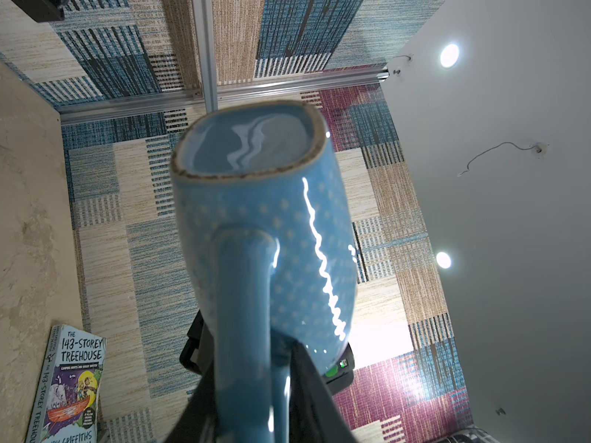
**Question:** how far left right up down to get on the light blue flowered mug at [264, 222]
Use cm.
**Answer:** You'd go 0 centimeters right and 6 centimeters up.

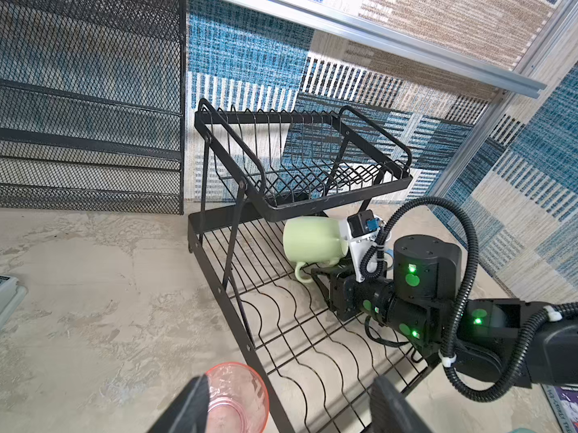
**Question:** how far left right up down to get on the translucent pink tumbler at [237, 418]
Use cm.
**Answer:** You'd go 7 centimeters left and 27 centimeters down.

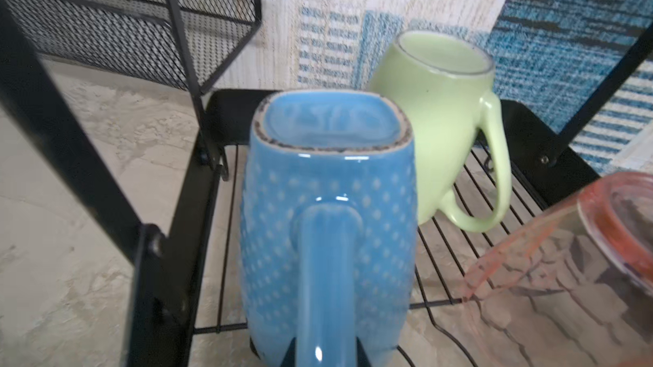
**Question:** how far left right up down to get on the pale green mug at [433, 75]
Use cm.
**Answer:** You'd go 5 centimeters right and 8 centimeters up.

